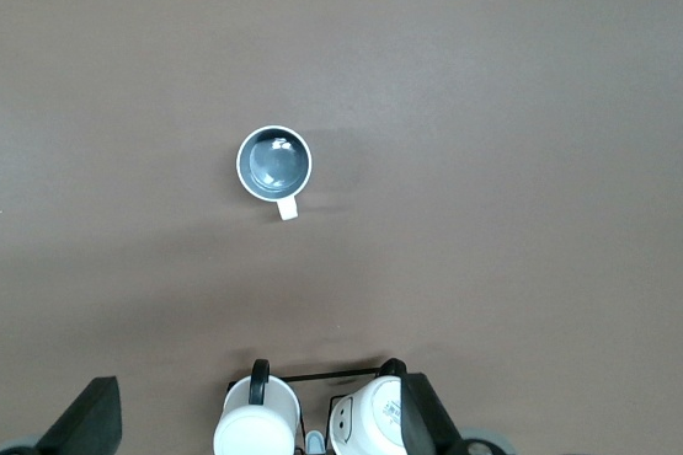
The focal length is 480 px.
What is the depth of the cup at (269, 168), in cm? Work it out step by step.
True span ≈ 8.7 cm
Opposite edges: (237, 158), (306, 180)
Span in the image = √((306 - 237)² + (180 - 158)²) = 72 px
Depth = focal length × true span / span in the image = 480 × 8.7 / 72 = 58.0 cm
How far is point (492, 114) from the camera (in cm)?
60.4
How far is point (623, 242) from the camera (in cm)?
61.9
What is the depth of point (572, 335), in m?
0.636
